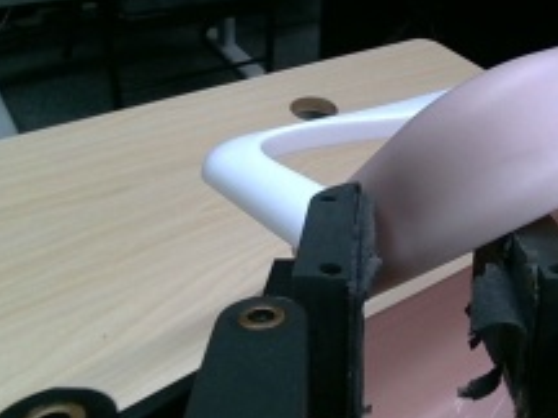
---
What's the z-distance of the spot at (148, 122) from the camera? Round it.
56 cm
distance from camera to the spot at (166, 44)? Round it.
203 cm
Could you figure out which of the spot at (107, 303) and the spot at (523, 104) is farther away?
the spot at (107, 303)
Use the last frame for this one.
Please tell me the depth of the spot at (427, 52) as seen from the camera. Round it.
70 cm
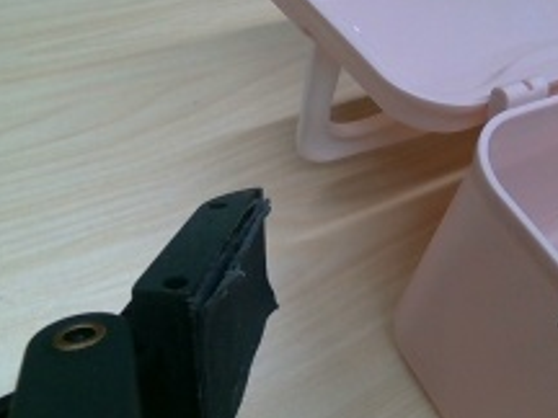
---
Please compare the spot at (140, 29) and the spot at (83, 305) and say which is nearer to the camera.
the spot at (83, 305)
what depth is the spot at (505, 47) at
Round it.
25 cm
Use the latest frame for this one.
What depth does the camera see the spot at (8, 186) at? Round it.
29 cm
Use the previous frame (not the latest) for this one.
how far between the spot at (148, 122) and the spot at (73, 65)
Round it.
147 cm
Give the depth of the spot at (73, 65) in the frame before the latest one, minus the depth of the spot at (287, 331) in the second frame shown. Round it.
162 cm
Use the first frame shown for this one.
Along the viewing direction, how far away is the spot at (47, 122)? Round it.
164 cm
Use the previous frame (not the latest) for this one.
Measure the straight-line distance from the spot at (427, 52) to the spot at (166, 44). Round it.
149 cm
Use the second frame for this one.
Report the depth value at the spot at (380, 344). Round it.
26 cm
